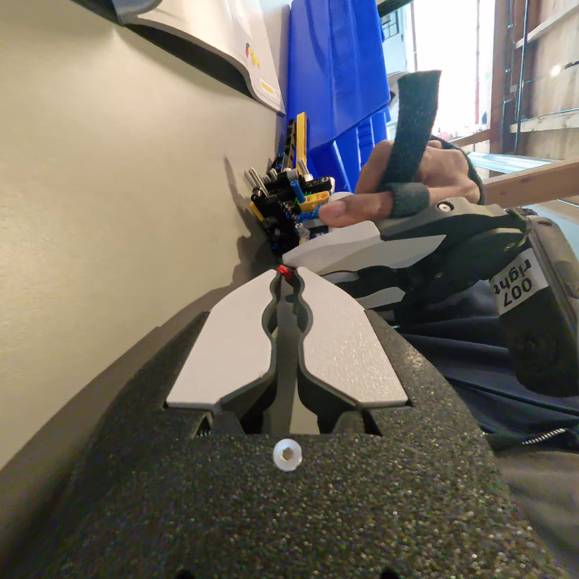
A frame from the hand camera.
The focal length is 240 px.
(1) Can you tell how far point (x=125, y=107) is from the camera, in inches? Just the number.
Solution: 3.9
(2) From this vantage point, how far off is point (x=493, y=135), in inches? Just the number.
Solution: 178.0
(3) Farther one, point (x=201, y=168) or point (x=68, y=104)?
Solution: point (x=201, y=168)
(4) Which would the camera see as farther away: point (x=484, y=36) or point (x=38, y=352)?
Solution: point (x=484, y=36)
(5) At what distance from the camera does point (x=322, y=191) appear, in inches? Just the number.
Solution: 7.3
